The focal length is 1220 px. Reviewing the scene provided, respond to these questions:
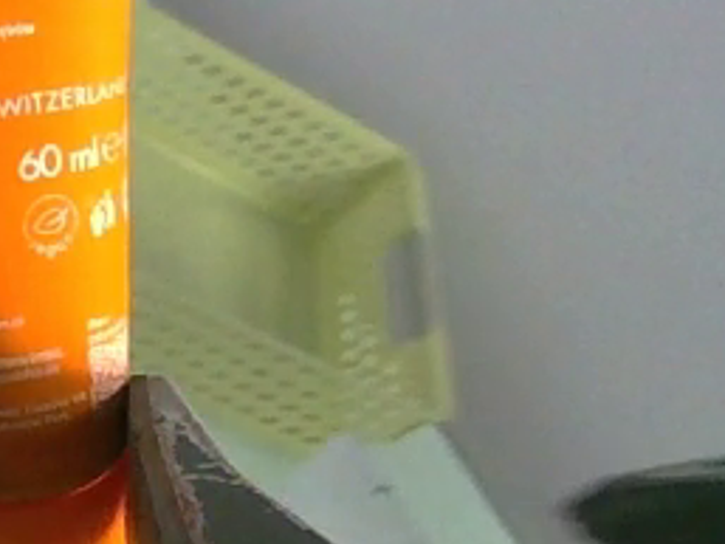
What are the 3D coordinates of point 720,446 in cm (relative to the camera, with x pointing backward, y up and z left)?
(-80.7, -10.5, -20.5)

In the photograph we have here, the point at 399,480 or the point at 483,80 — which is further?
the point at 483,80

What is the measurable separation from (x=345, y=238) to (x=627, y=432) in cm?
21.5

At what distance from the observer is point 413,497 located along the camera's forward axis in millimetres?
751

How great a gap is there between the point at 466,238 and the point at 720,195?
0.16 m

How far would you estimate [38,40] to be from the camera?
111 millimetres

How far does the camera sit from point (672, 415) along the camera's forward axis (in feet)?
2.68

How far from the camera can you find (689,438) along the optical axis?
0.81 metres

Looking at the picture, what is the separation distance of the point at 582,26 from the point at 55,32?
0.71 m

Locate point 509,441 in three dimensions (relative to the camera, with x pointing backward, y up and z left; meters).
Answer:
(-0.876, -0.114, -0.092)

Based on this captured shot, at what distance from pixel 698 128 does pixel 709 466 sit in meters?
0.56

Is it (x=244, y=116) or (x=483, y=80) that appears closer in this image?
(x=244, y=116)

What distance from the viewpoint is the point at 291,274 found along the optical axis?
0.79 metres

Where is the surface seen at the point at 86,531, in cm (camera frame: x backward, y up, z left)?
(-14.1, -3.1, 3.2)

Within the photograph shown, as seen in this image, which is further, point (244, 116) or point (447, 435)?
point (447, 435)

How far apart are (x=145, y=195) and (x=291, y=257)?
113mm

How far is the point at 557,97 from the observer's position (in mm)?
814

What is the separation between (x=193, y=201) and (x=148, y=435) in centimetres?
65.6

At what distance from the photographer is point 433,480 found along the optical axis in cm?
77.5

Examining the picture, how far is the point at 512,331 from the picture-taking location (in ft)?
2.82

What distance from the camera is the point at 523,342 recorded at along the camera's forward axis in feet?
2.81
